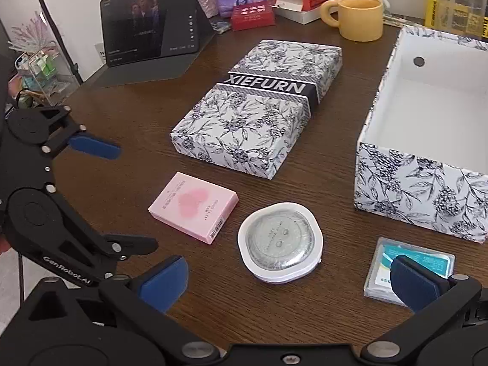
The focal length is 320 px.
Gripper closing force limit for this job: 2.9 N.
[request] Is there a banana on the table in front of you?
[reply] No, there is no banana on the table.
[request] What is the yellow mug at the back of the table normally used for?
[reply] Holding drinks
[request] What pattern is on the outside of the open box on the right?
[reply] Dark floral and leaf print
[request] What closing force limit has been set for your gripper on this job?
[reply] Your gripper's closing force limit is 2.9 N.
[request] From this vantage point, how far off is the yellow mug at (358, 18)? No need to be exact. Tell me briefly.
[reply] Depth: 55 cm.
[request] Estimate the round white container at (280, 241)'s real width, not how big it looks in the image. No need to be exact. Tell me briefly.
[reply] Probably around 8 cm.
